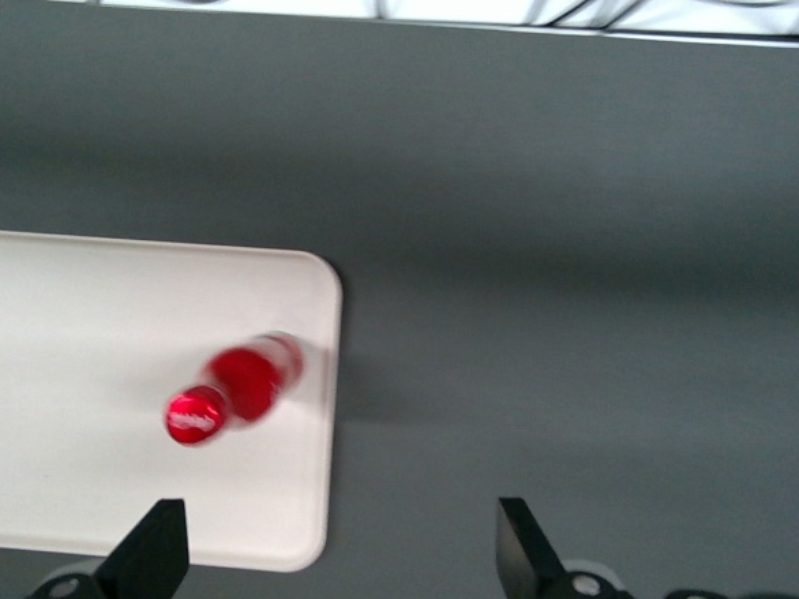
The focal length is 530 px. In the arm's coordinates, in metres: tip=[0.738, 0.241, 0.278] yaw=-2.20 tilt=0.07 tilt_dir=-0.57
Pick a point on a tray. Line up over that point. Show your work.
Tray: at (63, 341)
Where the gripper would land: (361, 369)
Offset right in the image ≈ -0.252 m
Offset up in the image ≈ 0.030 m
Image right, in the arm's axes = (cos(yaw), sin(yaw)) = (cos(-2.20), sin(-2.20)) = (-0.589, -0.808)
Image up, in the arm's axes = (-sin(yaw), cos(yaw)) = (0.808, -0.589)
Move = offset right × image right + offset up × image up = -0.252 × (-0.589, -0.808) + 0.030 × (0.808, -0.589) = (0.173, 0.186) m
Target = tip + move = (0.738, 0.241) + (0.173, 0.186) = (0.911, 0.427) m
Distance to move = √(0.173² + 0.186²) = 0.254 m
Lined up to begin with (within 0.02 m)? 0.254 ≥ 0.02, so no
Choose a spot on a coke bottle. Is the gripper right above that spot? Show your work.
Coke bottle: at (236, 388)
Where the gripper would land: (361, 369)
Offset right in the image ≈ -0.064 m
Offset up in the image ≈ 0.014 m (as if seen from straight overhead; perspective puts the point's pixel below the landing spot)
Image right, in the arm's axes = (cos(yaw), sin(yaw)) = (cos(-2.20), sin(-2.20)) = (-0.589, -0.808)
Image up, in the arm's axes = (-sin(yaw), cos(yaw)) = (0.808, -0.589)
Move = offset right × image right + offset up × image up = -0.064 × (-0.589, -0.808) + 0.014 × (0.808, -0.589) = (0.049, 0.043) m
Target = tip + move = (0.738, 0.241) + (0.049, 0.043) = (0.787, 0.284) m
Distance to move = √(0.049² + 0.043²) = 0.065 m
Lined up (within 0.02 m)? 0.065 ≥ 0.02, so no
